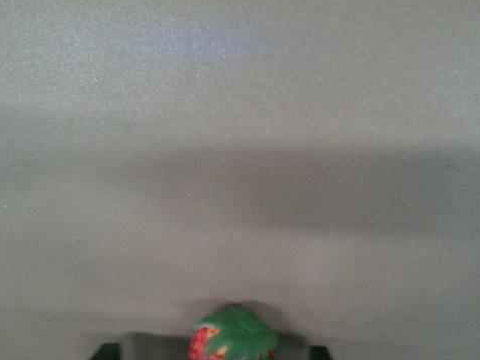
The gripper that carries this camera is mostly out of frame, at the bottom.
fingertip distance (the strawberry at pixel (x=233, y=344)) ... 33 millimetres
